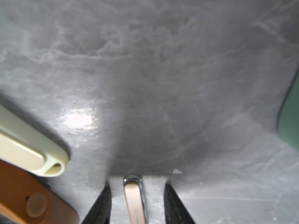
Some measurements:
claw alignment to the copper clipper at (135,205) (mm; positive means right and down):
+3, +2
